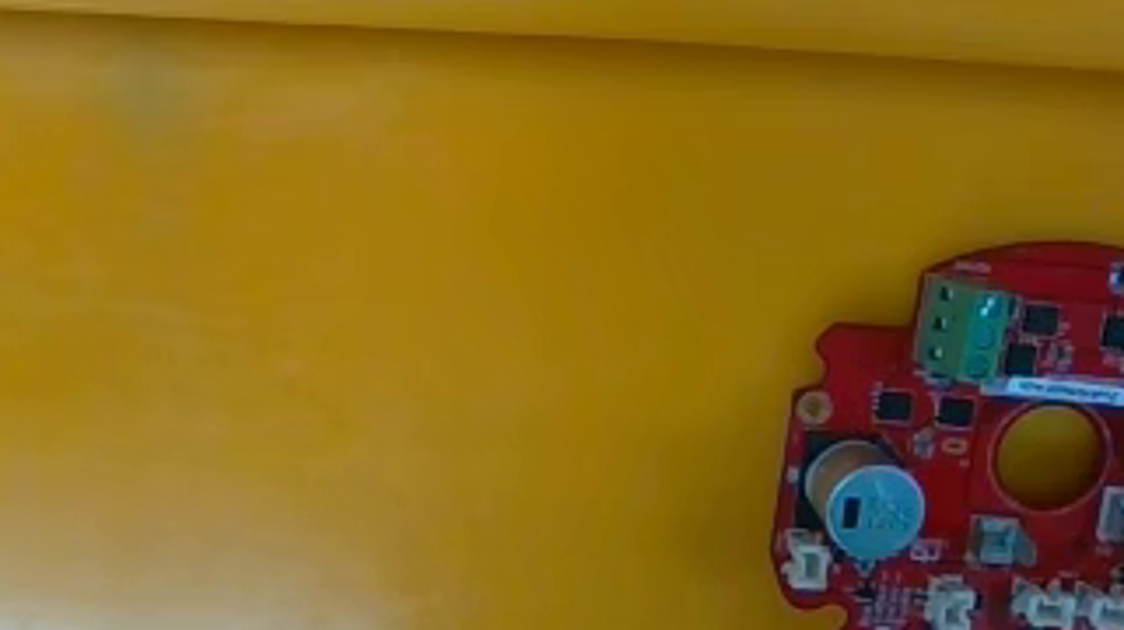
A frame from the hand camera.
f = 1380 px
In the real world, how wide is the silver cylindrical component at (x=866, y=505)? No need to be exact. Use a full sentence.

Measured across, the silver cylindrical component at (x=866, y=505) comes to 21 mm.

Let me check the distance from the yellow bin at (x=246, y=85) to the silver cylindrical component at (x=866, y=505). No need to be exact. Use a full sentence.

The silver cylindrical component at (x=866, y=505) lies at a distance from the yellow bin at (x=246, y=85) of about 123 mm.

